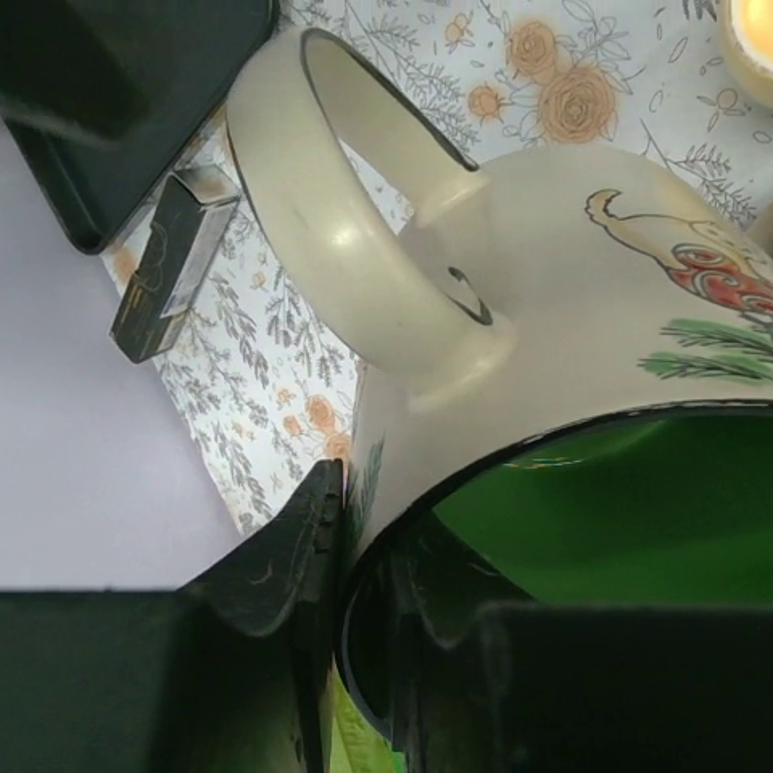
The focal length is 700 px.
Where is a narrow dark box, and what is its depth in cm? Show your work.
Position in the image: (200, 194)
Endpoints: (144, 252), (205, 276)
Apparent size = sqrt((205 - 144)**2 + (276 - 252)**2) = 66 px
True size ~ 5.2 cm
Distance = focal length * true size / apparent size = 700 * 5.2 / 66 = 55.2 cm
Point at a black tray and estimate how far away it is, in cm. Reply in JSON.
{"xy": [181, 44], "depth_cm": 53.6}
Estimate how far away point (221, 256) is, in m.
0.584
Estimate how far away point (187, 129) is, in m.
0.559
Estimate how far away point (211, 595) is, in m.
0.079
